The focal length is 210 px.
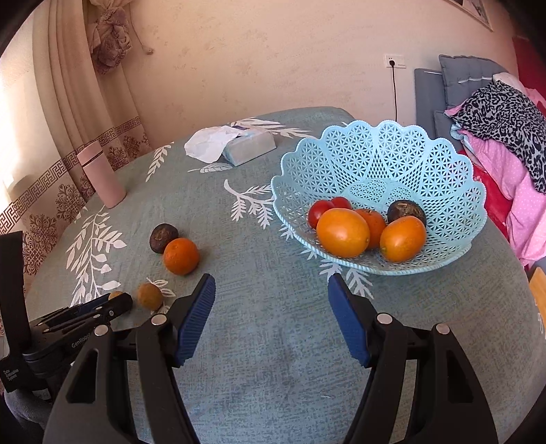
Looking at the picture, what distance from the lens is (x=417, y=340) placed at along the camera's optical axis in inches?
2.39

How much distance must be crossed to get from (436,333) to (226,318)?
15.3 cm

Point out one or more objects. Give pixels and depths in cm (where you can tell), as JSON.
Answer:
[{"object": "grey-green leaf-print tablecloth", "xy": [272, 342], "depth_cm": 14.0}, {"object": "white socket", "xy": [396, 61]}, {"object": "cream plaster wall", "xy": [272, 55], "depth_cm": 84.9}]

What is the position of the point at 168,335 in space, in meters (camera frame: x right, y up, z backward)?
(-0.041, -0.044, -0.067)

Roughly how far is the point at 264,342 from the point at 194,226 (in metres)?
0.18

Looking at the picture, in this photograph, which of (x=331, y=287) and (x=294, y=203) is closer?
(x=331, y=287)

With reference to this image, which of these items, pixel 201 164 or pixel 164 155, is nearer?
pixel 201 164

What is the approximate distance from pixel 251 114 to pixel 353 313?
3.752 ft

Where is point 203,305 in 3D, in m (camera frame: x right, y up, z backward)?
(-0.034, -0.041, -0.094)

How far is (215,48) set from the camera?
78.2cm

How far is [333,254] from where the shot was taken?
0.506ft

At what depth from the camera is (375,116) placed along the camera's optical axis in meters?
1.10

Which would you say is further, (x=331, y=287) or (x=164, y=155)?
(x=164, y=155)

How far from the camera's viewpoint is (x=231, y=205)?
283 millimetres

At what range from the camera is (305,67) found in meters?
0.91

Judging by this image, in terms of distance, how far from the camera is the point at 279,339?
0.462 feet

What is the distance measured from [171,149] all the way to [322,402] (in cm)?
60.4

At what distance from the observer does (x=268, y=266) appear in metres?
0.20
